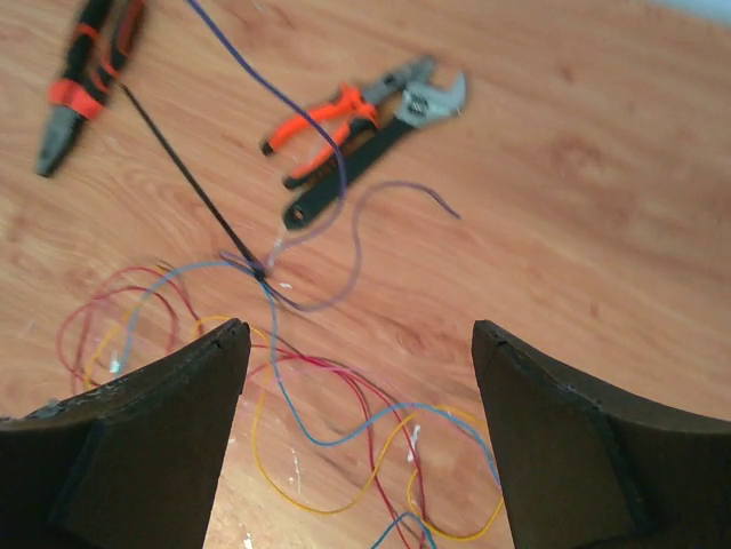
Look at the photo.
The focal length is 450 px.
### What distance separates pixel column 359, row 479 from the camera, in centimeters? Reply in plain English.
Estimated at 32.7 centimetres.

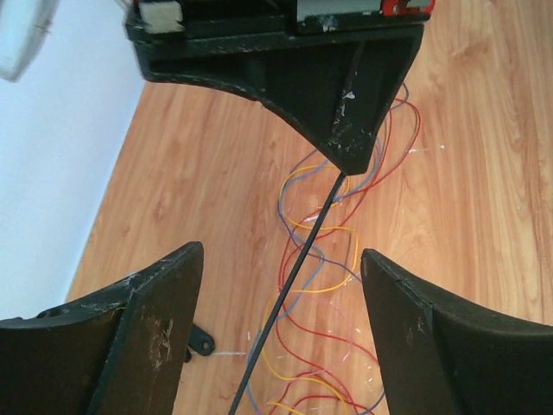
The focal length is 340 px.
### What distance separates pixel column 342, row 220 from the camera, in centimeters? Reply in plain English.
Estimated at 39.8 centimetres.

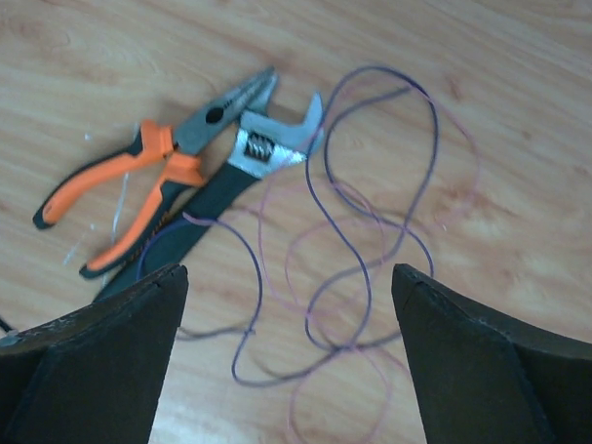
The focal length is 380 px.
### What distance separates pixel column 356, row 409 from the camera, in centimeters? Reply in plain English.
Estimated at 25.3 centimetres.

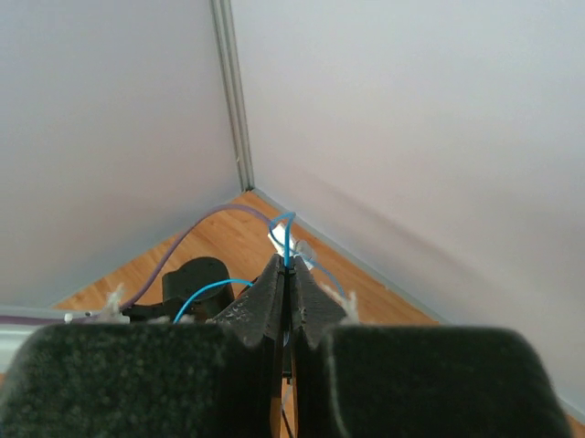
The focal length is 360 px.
### What distance separates pixel column 295, row 144 from the camera, in centimeters? Reply in plain English.
Estimated at 81.3 centimetres.

